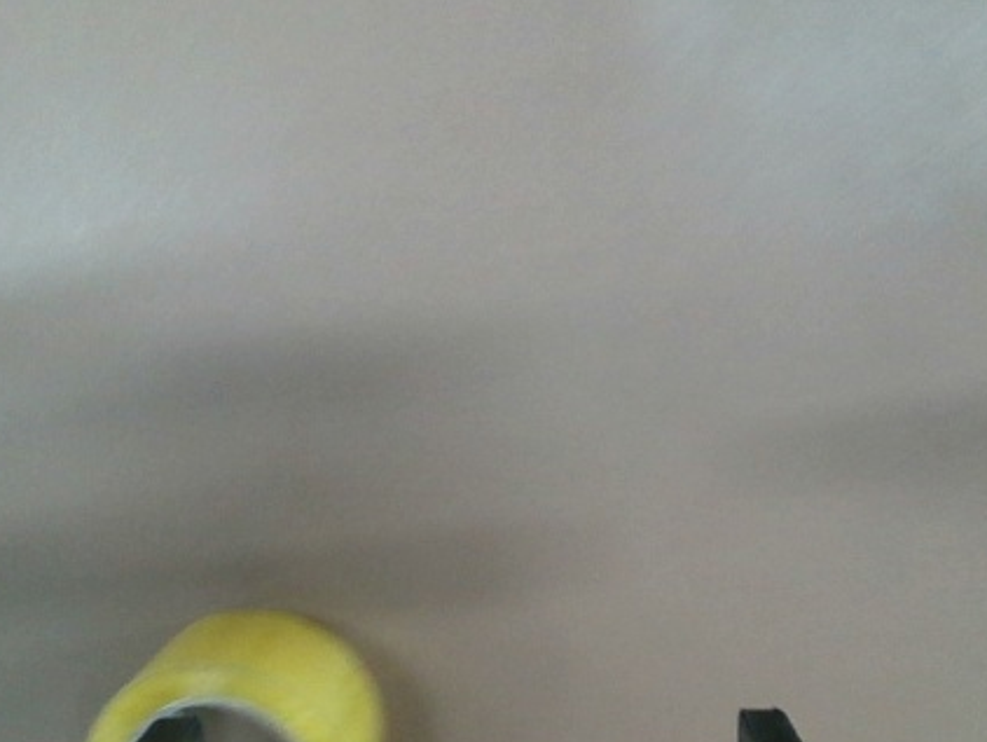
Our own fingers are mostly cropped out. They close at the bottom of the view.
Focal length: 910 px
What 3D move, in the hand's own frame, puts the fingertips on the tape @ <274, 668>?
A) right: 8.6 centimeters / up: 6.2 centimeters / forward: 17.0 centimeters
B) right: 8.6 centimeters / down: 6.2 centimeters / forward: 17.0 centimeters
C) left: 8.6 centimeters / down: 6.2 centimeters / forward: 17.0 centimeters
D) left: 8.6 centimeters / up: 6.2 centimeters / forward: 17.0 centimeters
C
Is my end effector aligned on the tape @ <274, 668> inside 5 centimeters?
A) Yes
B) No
B
